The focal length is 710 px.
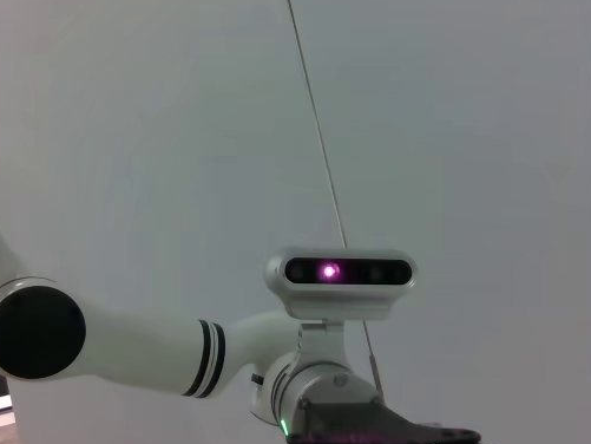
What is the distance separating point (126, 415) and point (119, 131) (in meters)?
0.326

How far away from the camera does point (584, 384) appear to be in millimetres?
787

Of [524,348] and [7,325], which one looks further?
[524,348]

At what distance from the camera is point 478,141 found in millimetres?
826

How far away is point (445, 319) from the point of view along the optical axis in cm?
80.5

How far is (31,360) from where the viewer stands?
1.450 ft

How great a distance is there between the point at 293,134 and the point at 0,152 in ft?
1.141

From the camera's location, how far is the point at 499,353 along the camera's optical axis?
2.612 ft

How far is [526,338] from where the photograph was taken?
2.612 feet

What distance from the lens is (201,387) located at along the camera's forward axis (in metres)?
0.529

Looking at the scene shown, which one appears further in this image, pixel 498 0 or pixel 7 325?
pixel 498 0

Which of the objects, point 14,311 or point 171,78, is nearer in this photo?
point 14,311

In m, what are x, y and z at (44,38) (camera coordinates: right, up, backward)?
(-0.303, 0.222, -0.861)

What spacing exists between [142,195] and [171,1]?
0.782 ft

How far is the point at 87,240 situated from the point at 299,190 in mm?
253

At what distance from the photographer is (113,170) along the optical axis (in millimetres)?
841

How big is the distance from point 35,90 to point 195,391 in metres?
0.491

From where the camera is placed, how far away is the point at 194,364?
0.519 meters

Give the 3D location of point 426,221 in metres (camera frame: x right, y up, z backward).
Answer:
(0.150, 0.001, -0.820)

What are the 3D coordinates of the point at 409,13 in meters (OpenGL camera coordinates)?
(0.135, 0.247, -0.849)

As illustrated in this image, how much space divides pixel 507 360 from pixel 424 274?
0.422ft
